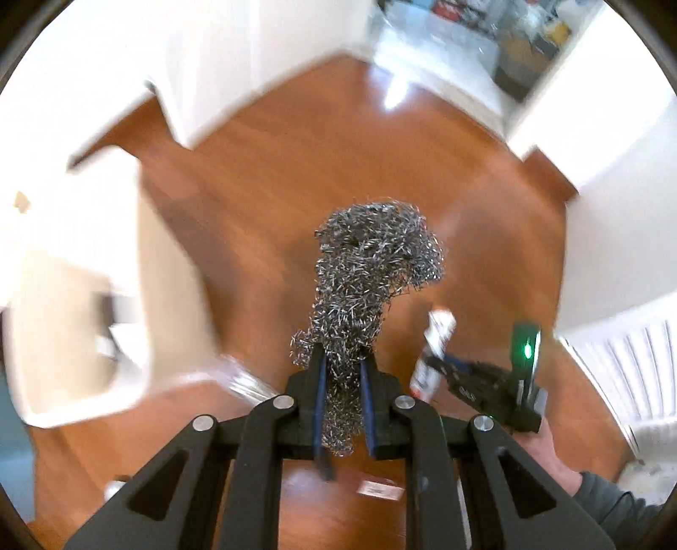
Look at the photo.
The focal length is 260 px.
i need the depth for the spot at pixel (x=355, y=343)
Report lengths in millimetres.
Approx. 119 mm.
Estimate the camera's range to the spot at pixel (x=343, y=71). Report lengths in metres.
Approx. 0.695 m.
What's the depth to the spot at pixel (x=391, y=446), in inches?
Approx. 2.7 in.
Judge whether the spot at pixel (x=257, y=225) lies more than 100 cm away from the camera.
No.
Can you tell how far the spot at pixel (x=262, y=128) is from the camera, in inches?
Approx. 21.2 in.
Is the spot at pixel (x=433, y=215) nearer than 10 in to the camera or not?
No.
